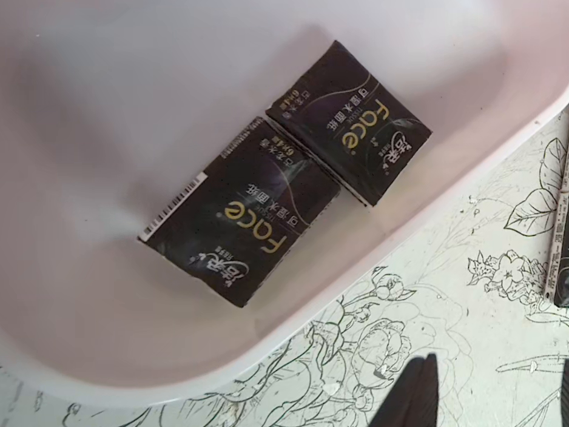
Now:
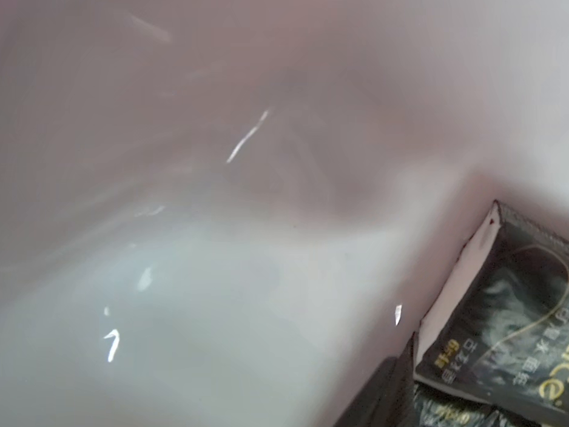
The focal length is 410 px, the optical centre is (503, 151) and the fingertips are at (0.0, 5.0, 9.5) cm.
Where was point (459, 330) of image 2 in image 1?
[300, 86]
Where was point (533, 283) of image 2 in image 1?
[348, 69]
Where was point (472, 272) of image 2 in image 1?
[313, 60]
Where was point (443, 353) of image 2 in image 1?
[288, 99]
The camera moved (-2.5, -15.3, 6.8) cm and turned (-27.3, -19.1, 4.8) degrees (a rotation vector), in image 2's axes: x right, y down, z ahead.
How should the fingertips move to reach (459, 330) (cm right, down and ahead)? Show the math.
In image 1: (300, 86)
Lens distortion: small
Corrected for the turn = (300, 86) rotated by (27.3, 19.1, -4.8) degrees = (417, -114)
Parallax in y = -114 - 330 = -444 px
Pixels from centre = -114 - 151 = -265 px
Depth = (focal length * move down - pixels from centre * move ahead) / parallax = (410 * (-15.3) - (-265) * 6.8) / (-444) = (-6273 - (-1802)) / (-444) = -4471 / (-444) = 10.1 cm
Right of the camera ≈ -1.1 cm
Down from the camera ≈ 4.1 cm
From the fingertips = (right, down, depth) - fingertips = (-1.1, 4.1, 10.1) - (0.0, 5.0, 9.5) = (-1.1, -0.9, 0.6) cm
If I closed now, would that point be between the fingertips? maybe
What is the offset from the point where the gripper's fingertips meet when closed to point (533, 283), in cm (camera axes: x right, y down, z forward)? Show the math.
In image 1: (348, 69)
Lens distortion: small
Corrected for the turn = (348, 69) rotated by (27.3, 19.1, -4.8) degrees = (460, -149)
Parallax in y = -149 - 283 = -432 px
Pixels from centre = -149 - 151 = -300 px
Depth = (focal length * move down - pixels from centre * move ahead) / parallax = (410 * (-15.3) - (-300) * 6.8) / (-432) = (-6273 - (-2040)) / (-432) = -4233 / (-432) = 9.8 cm
Right of the camera ≈ 0.7 cm
Down from the camera ≈ 3.0 cm
From the fingertips = (right, down, depth) - fingertips = (0.7, 3.0, 9.8) - (0.0, 5.0, 9.5) = (0.7, -2.0, 0.3) cm
If I closed now, would that point be between the fingertips? maybe
